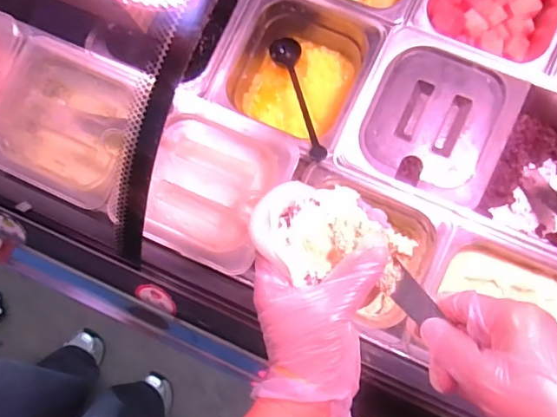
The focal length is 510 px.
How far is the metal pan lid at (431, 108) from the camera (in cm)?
55.9
